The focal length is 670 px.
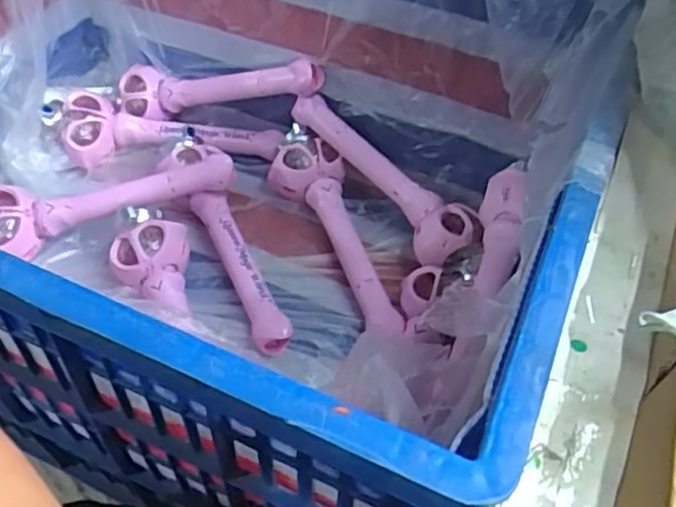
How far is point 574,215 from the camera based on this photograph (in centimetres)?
42.8

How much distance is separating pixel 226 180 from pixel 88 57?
36.3 centimetres

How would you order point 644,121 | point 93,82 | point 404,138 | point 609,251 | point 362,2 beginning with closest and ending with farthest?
point 609,251
point 644,121
point 362,2
point 404,138
point 93,82

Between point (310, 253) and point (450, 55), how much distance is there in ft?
1.022

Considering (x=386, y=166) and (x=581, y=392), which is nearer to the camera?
(x=581, y=392)

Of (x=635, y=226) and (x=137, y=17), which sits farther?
(x=137, y=17)

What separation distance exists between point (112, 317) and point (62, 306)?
31 mm

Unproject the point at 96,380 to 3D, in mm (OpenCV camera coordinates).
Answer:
(-176, 93, 489)

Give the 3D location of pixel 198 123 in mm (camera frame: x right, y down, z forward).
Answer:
(-206, -192, 992)

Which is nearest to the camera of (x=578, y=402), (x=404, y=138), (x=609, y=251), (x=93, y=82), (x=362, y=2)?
(x=578, y=402)

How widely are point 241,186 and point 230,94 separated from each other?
135 mm

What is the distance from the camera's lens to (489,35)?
0.765 m

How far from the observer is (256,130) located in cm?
103.6

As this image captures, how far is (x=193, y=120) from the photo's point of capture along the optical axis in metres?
1.029

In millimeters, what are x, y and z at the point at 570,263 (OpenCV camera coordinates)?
(137, 6, 398)

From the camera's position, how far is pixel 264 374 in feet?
1.148

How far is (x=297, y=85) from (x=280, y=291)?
28.0 cm

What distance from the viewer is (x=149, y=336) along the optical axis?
360 millimetres

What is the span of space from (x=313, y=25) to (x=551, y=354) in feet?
2.044

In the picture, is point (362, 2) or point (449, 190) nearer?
point (362, 2)

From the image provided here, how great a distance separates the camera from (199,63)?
99.6cm

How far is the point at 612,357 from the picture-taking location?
0.389 meters

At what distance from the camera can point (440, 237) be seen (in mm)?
842
